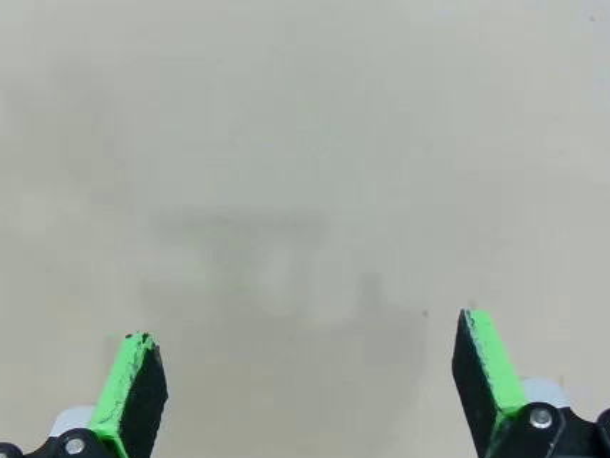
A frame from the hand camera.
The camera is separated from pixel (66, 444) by 3.7 in.
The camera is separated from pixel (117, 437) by 3.9 in.
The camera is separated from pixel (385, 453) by 11.1 in.
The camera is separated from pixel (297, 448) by 10.9 in.
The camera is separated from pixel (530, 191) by 12.2 in.
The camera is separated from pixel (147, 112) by 11.5 in.
